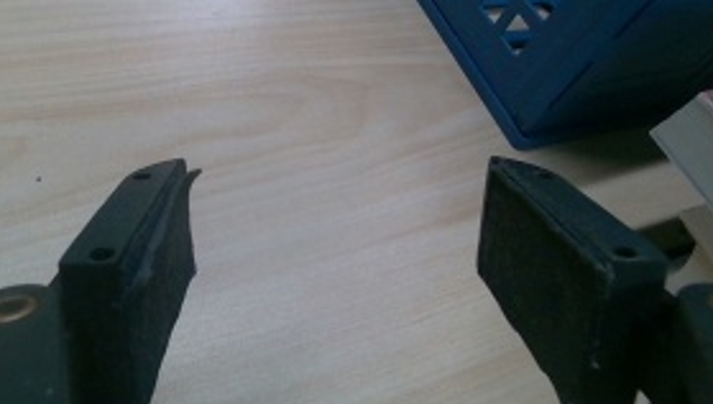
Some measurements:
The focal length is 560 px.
* **the spot at (106, 121) observed depth:** 17.3 cm
* **lens-to-spot at (305, 37) distance:** 22.4 cm
* **depth of the spot at (640, 124):** 26.8 cm
* **lens-to-spot at (599, 95) distance:** 22.4 cm
* **point-to-point distance the spot at (139, 144)–the spot at (305, 37):** 8.7 cm
* **the spot at (514, 262) distance from lens:** 9.5 cm
* **camera range to the spot at (139, 144):** 17.4 cm
